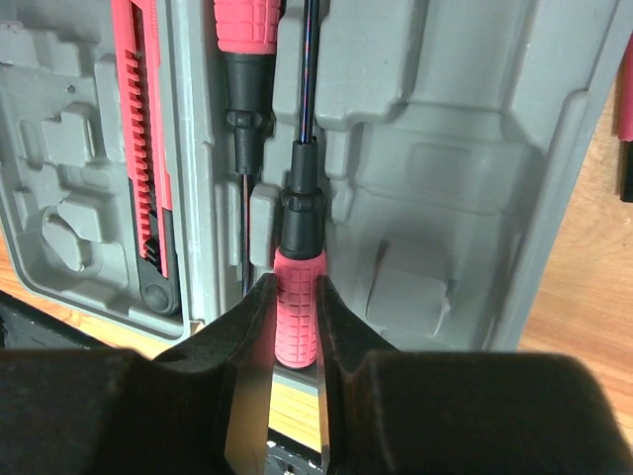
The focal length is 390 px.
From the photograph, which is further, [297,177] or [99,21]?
[99,21]

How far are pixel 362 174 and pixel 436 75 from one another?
40 mm

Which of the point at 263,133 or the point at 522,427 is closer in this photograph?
the point at 522,427

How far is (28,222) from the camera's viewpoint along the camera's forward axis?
207mm

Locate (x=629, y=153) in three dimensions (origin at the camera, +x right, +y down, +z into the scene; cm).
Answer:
(9.2, -2.4, 11.1)

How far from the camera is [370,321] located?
0.480 ft

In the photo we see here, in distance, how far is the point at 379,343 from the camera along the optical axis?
0.084m

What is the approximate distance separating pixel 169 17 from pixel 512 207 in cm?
13.1

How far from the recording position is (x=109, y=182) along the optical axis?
185mm

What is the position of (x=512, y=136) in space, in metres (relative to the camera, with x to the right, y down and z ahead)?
(0.058, -0.029, 0.111)

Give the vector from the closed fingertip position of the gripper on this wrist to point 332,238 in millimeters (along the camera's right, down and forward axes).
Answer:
(14, -18, 4)

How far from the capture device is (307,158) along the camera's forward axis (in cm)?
13.1

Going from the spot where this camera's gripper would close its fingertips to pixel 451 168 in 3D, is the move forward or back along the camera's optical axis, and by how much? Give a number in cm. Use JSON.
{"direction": "back", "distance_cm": 2.1}

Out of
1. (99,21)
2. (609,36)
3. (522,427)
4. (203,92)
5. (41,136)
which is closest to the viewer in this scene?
(522,427)

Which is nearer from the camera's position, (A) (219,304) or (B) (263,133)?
(B) (263,133)

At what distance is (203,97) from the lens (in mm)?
133

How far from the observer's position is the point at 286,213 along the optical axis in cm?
13.8

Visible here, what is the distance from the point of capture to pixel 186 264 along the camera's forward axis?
0.542ft

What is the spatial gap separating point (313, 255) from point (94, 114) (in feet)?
0.376

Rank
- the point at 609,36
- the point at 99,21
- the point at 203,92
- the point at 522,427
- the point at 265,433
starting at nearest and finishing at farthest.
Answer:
the point at 522,427 < the point at 609,36 < the point at 265,433 < the point at 203,92 < the point at 99,21

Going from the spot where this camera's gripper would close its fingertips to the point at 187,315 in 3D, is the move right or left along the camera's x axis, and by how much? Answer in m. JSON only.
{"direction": "left", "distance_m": 0.051}

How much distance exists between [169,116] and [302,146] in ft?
0.174

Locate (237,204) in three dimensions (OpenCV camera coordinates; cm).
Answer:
(-3.0, -1.2, 15.1)

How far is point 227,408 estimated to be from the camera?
0.061 m

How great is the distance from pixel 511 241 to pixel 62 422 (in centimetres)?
12.4

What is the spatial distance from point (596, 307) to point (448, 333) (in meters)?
0.051

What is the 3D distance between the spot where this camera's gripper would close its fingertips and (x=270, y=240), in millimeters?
20
